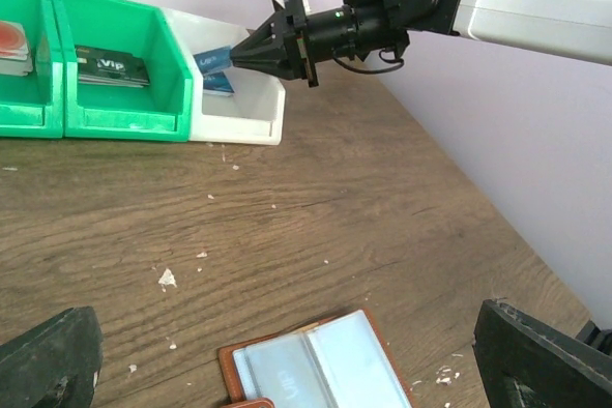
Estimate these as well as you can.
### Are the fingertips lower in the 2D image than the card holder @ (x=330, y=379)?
no

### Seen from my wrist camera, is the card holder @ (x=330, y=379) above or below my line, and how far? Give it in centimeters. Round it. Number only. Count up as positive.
-22

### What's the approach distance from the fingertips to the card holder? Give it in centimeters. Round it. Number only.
16

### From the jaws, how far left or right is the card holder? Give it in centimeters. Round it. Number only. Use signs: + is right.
+4

